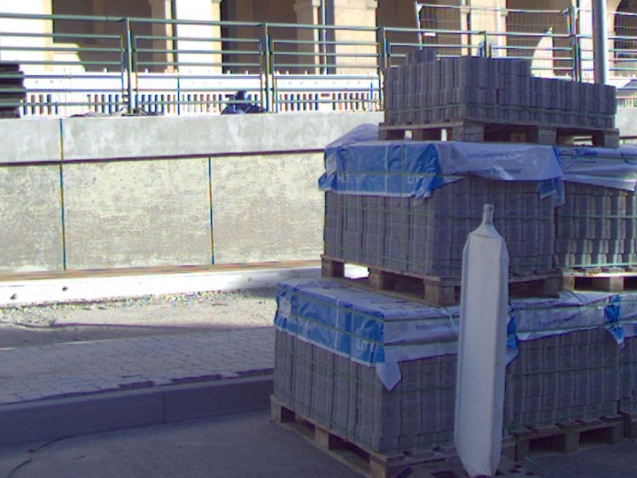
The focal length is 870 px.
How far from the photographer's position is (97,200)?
1079 centimetres

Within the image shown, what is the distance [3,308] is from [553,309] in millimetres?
6522

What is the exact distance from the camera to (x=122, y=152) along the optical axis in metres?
10.9

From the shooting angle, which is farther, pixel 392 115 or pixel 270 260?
pixel 270 260

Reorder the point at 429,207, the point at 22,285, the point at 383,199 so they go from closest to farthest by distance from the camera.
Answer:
the point at 429,207 → the point at 383,199 → the point at 22,285

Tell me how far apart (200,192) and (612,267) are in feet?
23.8

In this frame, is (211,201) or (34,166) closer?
(34,166)

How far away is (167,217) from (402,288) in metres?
7.06

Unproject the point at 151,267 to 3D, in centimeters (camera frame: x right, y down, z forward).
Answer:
(-204, 32, 1065)

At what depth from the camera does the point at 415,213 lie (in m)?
4.43

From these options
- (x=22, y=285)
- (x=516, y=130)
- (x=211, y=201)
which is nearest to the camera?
(x=516, y=130)

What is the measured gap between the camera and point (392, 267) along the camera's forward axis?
15.4 ft

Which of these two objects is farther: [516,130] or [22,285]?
[22,285]

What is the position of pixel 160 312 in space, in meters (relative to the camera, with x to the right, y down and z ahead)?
(-1.67, 0.74, 9.23)

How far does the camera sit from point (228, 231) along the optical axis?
11.8 metres

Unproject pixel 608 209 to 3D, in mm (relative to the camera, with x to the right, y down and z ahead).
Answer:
(1672, -171, 5124)

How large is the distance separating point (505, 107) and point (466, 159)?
1.65 ft

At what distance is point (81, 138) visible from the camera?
10.5 metres

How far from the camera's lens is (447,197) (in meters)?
4.44

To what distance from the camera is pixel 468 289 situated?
4.01 metres

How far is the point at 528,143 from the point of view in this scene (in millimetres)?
4644

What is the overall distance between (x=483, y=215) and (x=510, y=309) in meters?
0.50

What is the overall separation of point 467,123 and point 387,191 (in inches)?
21.5
